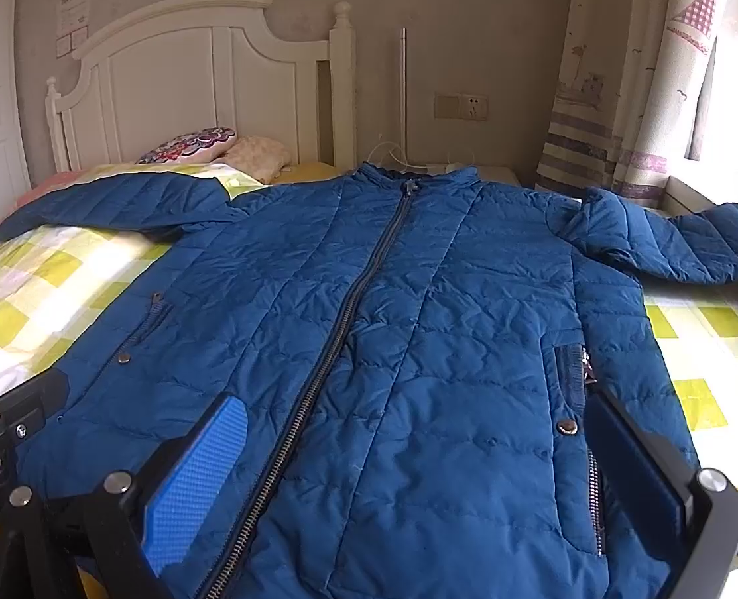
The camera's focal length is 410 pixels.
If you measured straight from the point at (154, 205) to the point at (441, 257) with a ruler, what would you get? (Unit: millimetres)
406 millimetres

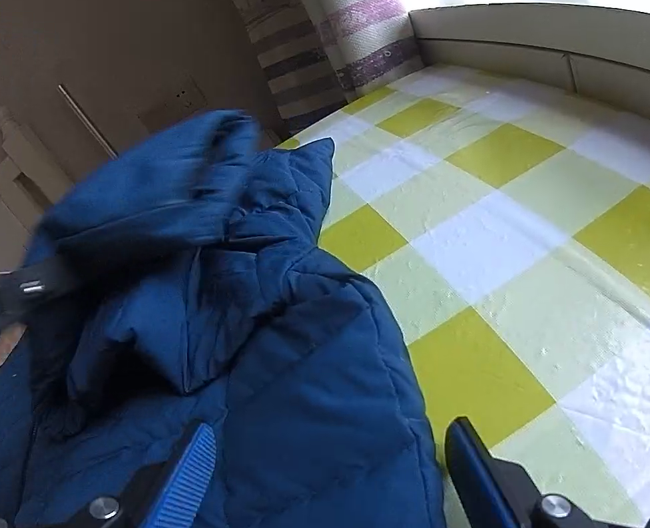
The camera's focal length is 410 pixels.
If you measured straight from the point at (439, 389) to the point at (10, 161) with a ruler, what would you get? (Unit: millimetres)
1199 millimetres

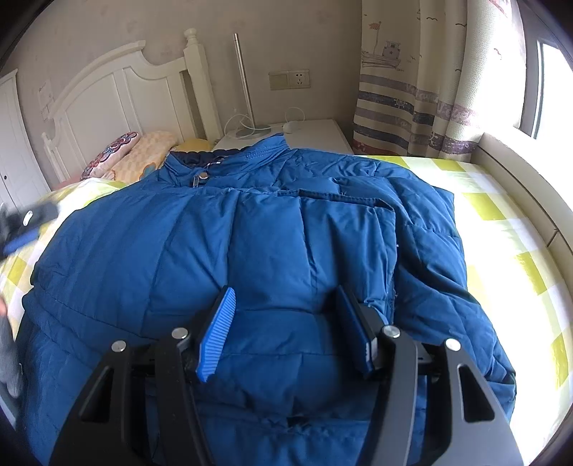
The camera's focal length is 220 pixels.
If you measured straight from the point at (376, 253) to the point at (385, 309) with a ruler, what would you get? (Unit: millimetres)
32 millimetres

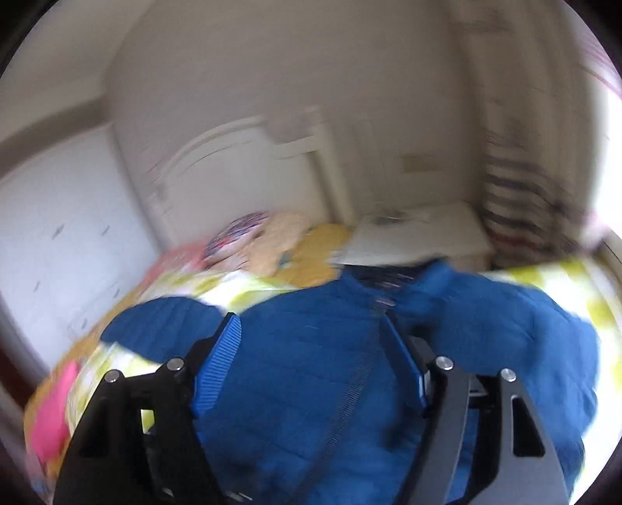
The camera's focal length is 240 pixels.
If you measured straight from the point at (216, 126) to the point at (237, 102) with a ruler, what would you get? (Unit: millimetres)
184 millimetres

